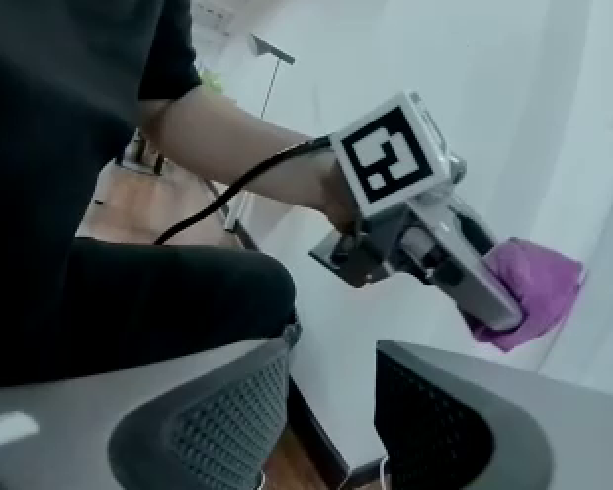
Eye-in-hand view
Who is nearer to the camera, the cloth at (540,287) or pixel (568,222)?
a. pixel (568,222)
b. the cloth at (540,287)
b
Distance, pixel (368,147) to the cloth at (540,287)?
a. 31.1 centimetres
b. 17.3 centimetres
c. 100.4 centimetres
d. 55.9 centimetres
b
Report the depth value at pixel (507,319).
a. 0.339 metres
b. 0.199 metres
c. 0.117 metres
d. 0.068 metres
b
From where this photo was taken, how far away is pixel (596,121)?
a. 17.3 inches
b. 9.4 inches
a
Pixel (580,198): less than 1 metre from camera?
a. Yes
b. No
a
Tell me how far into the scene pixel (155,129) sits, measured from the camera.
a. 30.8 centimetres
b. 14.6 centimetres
a
